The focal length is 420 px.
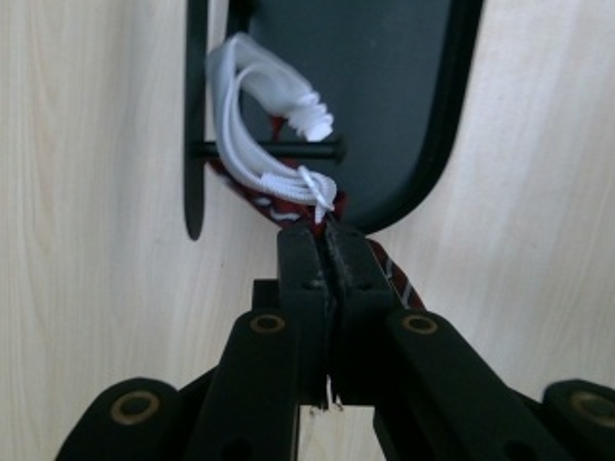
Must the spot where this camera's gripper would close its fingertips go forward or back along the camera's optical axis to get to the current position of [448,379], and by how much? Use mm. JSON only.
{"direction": "back", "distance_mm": 52}

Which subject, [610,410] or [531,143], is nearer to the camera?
[610,410]

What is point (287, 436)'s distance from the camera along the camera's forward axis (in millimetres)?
50

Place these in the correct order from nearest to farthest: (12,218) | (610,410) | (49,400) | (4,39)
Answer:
(610,410) → (4,39) → (12,218) → (49,400)

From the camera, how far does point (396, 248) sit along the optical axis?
1.028 ft

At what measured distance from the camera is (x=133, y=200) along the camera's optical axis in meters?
0.308

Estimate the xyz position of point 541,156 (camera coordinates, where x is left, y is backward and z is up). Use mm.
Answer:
(-161, -299, 51)

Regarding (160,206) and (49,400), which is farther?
(49,400)

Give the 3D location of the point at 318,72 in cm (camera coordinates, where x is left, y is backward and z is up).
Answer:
(-0.7, -28.7, 10.9)

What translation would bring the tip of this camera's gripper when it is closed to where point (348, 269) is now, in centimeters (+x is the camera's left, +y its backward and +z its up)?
(-0.6, 2.4, -0.2)

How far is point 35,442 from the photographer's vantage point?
0.354 meters

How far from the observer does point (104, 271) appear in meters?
0.320

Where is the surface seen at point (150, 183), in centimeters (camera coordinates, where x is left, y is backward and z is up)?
(11.8, -30.5, 3.5)

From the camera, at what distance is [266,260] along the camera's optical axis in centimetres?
31.7

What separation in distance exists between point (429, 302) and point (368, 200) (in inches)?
3.62

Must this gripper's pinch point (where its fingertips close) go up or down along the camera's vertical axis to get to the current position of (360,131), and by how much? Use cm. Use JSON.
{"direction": "up", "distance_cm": 7.6}

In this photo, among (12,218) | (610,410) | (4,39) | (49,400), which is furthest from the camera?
(49,400)

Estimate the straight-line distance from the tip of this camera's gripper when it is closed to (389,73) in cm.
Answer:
21.4

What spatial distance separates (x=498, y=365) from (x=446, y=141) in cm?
18.0

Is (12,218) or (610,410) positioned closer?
(610,410)

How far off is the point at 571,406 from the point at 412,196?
9.71 inches

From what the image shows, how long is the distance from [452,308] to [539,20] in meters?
0.205

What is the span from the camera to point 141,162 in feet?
0.991

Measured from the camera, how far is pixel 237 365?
0.203 ft

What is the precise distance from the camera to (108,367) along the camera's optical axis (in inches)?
13.30

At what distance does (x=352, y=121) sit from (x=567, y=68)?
14.5cm

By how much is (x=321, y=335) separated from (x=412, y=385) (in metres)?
0.023
